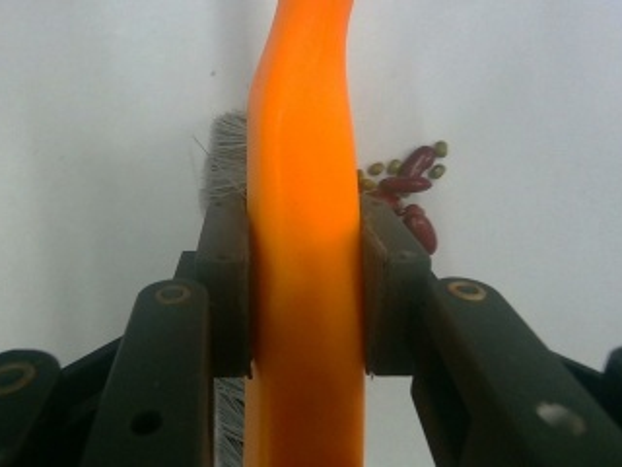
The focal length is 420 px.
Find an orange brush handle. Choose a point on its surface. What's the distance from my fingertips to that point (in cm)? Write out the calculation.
Where the fingertips would meet: at (297, 258), depth ≈ 11.2 cm
Orange brush handle: at (306, 386), depth ≈ 8.2 cm
Ahead = object depth − fingertip depth = 8.2 − 11.2 = -3.0 cm
Right of the fingertips ≈ -0.1 cm
Down from the fingertips ≈ 2.3 cm
Total distance = √(ahead² + right² + down²) = √((-3.0)² + (-0.1)² + 2.3²) = 3.8 cm
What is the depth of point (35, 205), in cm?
14.9
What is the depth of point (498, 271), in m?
0.15
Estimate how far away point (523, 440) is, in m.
0.04
